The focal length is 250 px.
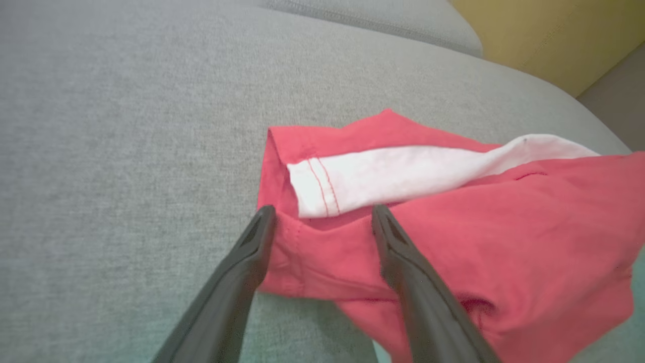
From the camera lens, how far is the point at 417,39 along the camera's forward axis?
1.696ft

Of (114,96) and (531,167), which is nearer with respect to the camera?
(114,96)

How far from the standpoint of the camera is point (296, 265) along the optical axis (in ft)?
0.34

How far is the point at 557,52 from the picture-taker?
52.6cm

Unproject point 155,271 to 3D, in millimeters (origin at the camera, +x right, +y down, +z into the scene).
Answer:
(-69, 33, 100)

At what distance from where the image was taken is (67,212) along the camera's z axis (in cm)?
10.0

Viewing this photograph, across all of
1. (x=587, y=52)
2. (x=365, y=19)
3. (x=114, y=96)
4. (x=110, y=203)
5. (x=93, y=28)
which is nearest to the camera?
(x=110, y=203)

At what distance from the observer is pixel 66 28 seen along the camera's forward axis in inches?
6.25

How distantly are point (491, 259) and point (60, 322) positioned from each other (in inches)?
6.50

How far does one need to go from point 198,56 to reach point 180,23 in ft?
0.17

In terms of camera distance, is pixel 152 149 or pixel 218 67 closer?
pixel 152 149

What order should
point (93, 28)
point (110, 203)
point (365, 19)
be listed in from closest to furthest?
point (110, 203), point (93, 28), point (365, 19)

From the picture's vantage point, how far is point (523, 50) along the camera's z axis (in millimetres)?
551

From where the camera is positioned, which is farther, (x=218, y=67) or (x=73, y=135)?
(x=218, y=67)

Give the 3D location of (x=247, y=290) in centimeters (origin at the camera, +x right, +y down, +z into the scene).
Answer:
(-2.3, 3.0, 7.4)

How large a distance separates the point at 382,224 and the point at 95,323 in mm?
112

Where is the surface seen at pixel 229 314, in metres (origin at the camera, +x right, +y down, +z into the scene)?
(-0.024, 0.031, 0.063)

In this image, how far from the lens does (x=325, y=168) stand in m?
0.12

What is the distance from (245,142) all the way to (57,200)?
0.09 meters

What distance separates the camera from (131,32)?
17.4 centimetres

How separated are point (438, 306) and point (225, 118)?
0.478 feet

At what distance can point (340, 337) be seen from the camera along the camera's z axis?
0.11 m
